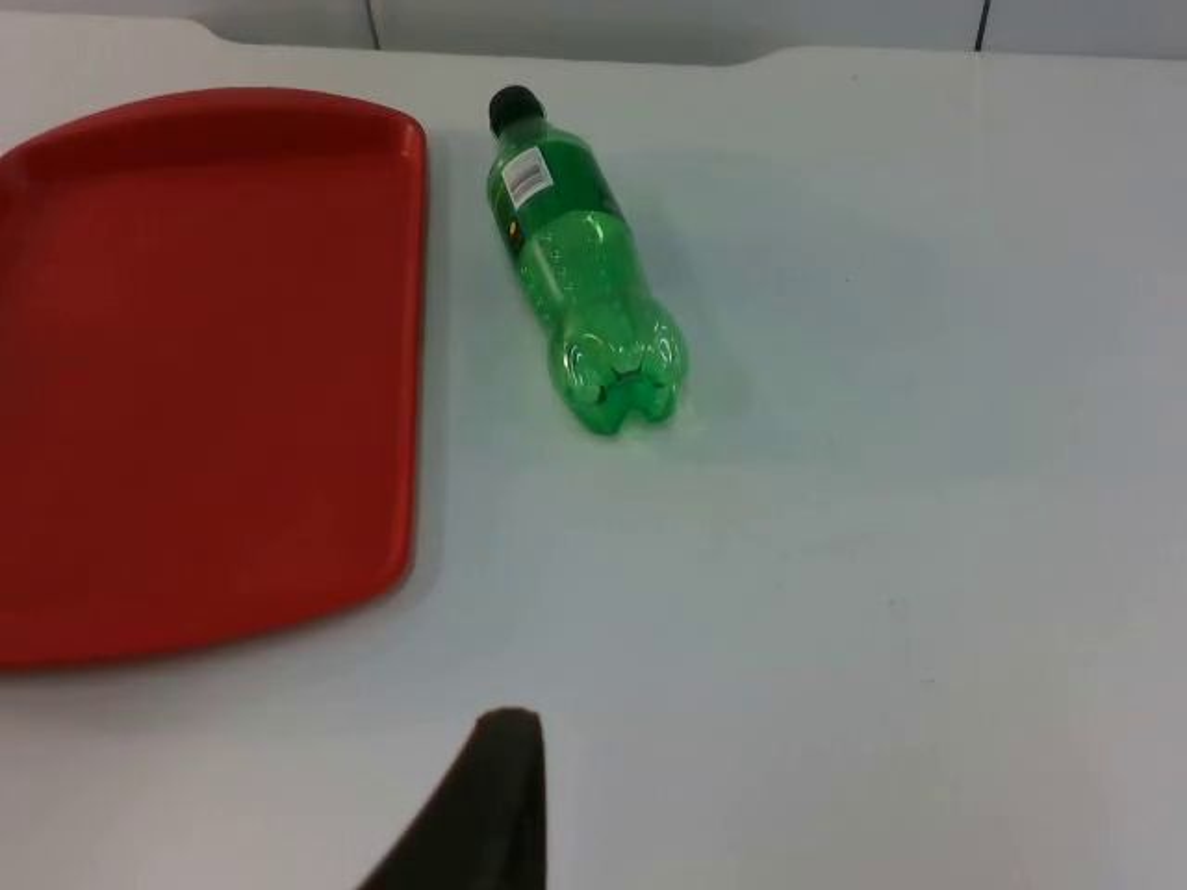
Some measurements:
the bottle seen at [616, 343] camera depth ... 19 inches.
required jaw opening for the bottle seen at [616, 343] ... 2 inches.
